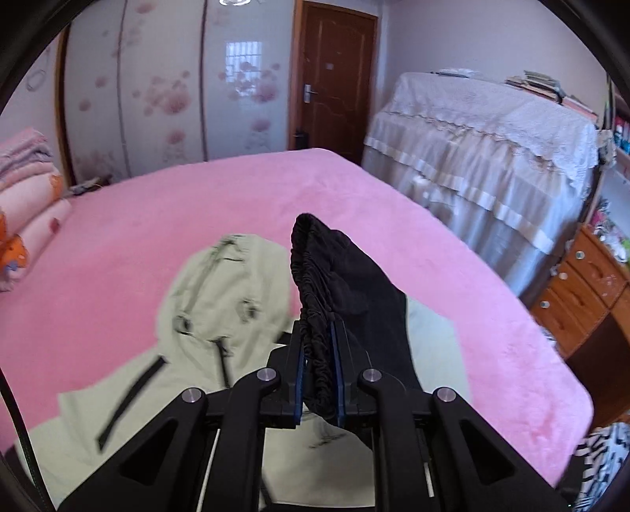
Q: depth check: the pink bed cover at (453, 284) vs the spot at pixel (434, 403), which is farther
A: The pink bed cover at (453, 284).
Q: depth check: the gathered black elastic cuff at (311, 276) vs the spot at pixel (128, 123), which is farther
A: The spot at pixel (128, 123).
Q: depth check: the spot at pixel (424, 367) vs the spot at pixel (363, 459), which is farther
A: The spot at pixel (424, 367).
